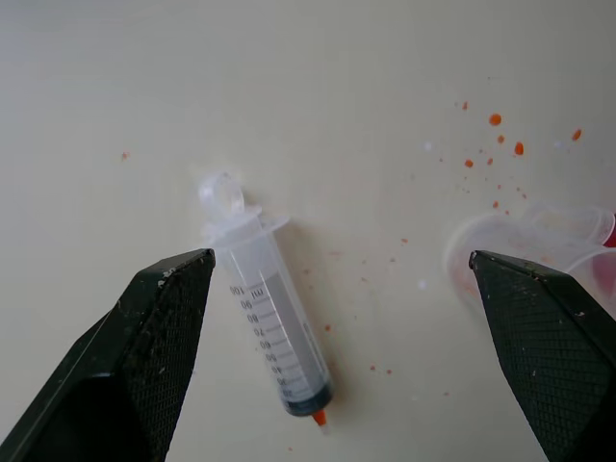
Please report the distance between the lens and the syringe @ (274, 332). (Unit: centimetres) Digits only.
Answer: 22.2
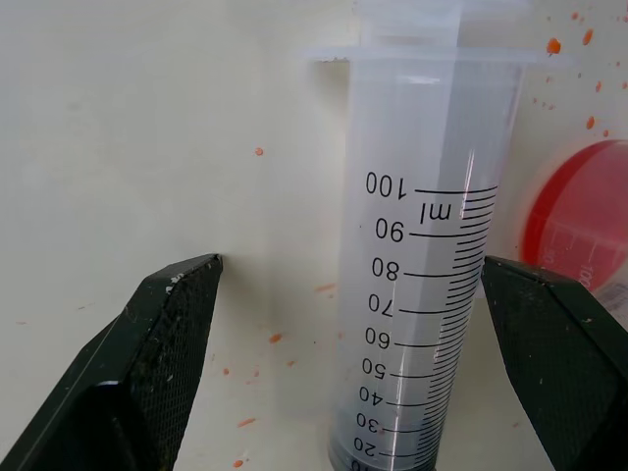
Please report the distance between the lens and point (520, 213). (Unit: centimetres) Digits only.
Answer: 11.9
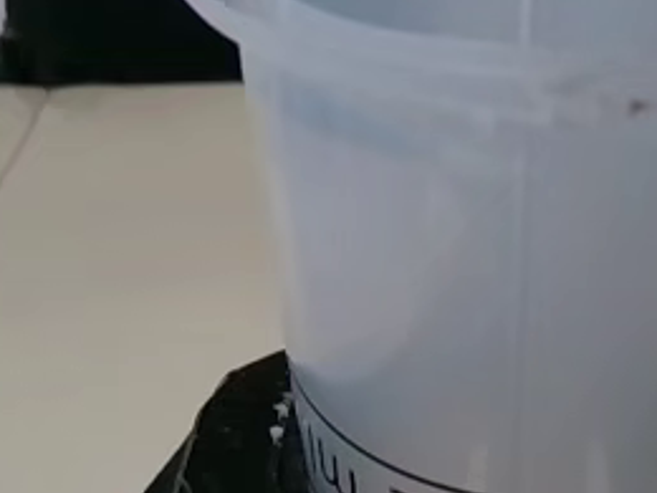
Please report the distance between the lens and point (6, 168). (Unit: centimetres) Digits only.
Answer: 54.3
